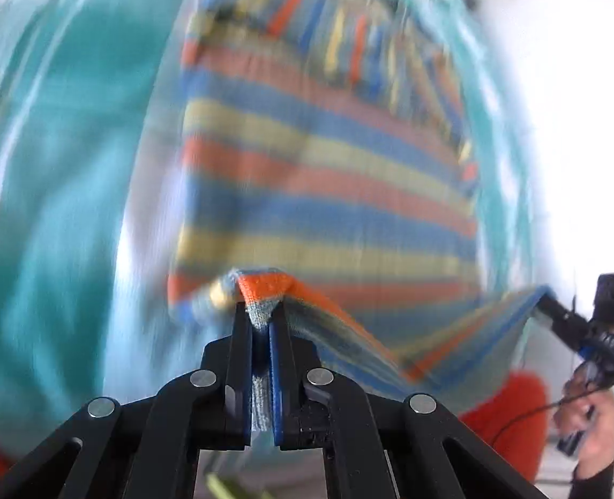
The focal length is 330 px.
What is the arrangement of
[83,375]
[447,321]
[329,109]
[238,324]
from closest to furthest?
[238,324] → [83,375] → [329,109] → [447,321]

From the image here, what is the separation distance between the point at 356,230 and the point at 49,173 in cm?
21.0

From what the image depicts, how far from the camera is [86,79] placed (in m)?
0.14

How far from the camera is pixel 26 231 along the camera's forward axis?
0.12 metres

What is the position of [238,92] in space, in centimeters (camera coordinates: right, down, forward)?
(-4.3, -10.5, 20.1)

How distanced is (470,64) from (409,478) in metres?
0.65

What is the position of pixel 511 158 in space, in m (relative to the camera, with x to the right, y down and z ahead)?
(0.398, -0.160, 0.527)

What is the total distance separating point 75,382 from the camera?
0.425 ft

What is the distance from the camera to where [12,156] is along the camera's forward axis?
0.375 feet

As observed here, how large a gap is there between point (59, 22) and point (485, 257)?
50.7 centimetres

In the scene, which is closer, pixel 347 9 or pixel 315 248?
pixel 315 248

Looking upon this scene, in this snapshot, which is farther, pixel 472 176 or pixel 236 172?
pixel 472 176

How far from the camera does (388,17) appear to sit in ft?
1.11

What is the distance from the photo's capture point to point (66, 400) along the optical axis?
0.412 feet

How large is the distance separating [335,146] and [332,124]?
2.0 centimetres

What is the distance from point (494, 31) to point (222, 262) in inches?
79.25

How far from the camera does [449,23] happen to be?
490 millimetres

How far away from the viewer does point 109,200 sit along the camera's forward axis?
0.15m

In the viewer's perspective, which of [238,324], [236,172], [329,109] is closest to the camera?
[238,324]

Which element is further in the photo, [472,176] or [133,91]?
[472,176]

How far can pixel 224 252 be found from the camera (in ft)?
0.61

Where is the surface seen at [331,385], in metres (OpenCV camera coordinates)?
(0.007, 0.032, 0.075)

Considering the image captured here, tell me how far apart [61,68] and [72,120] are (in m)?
0.04
